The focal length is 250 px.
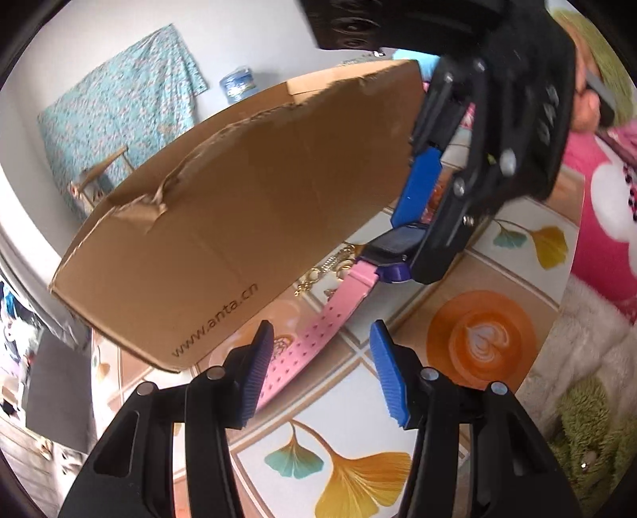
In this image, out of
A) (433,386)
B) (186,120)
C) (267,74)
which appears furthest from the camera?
(267,74)

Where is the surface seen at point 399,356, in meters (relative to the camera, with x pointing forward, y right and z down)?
(0.083, 0.030, 0.032)

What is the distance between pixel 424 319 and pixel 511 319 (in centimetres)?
5.2

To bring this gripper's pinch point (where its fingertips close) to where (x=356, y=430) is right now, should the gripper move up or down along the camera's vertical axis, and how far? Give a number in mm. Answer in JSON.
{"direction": "down", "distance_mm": 41}

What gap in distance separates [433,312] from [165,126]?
197.1cm

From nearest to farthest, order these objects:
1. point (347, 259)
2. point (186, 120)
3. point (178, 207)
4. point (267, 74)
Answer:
point (178, 207), point (347, 259), point (186, 120), point (267, 74)

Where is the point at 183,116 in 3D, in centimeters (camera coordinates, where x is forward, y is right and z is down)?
(133.1, -98.9, -110.5)

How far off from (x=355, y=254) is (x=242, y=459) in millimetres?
149

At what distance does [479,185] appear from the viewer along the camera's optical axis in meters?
0.08

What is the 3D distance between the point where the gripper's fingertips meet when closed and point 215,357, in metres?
0.08

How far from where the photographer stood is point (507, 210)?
147mm

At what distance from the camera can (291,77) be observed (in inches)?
63.60

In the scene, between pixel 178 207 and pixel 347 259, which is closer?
pixel 178 207

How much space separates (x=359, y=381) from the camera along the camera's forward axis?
0.365 ft

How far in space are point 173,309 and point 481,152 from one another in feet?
0.57

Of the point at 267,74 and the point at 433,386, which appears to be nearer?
the point at 433,386

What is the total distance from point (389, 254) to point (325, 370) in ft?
0.23

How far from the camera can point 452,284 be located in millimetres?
128

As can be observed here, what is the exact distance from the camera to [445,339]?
11.0cm

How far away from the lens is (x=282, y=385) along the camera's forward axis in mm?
119

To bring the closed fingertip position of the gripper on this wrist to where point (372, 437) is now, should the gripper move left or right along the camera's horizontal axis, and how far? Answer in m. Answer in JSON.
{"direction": "right", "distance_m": 0.025}

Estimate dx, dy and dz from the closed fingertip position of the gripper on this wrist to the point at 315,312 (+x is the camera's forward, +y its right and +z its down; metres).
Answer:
(0.019, -0.002, -0.008)

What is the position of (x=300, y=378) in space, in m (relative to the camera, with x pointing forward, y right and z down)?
(0.122, -0.010, 0.059)

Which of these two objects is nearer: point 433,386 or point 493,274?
point 433,386

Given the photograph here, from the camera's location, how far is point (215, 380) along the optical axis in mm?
66

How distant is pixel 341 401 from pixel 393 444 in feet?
0.11

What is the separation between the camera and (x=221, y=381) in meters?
0.07
